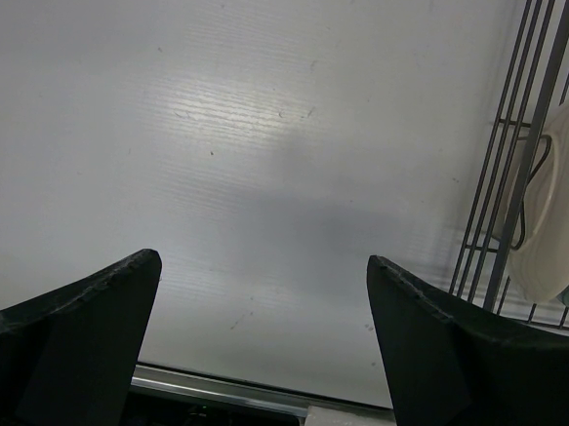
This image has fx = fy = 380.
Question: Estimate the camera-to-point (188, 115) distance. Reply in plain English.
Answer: I'd estimate 33.5 centimeters.

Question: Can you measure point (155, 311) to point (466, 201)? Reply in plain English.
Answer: About 30.9 centimeters, straight-line.

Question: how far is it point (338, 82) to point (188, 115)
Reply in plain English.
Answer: Straight line: 13.2 centimeters.

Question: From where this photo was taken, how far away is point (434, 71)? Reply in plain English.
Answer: Roughly 32.5 centimeters from the viewpoint.

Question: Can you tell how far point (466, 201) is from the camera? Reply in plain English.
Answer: Roughly 34.5 centimeters from the viewpoint.

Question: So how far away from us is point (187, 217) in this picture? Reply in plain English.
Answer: Estimated at 35.2 centimeters.

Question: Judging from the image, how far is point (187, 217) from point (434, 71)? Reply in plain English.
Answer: Approximately 25.0 centimeters.

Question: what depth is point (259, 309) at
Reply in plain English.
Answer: I'd estimate 36.8 centimeters.

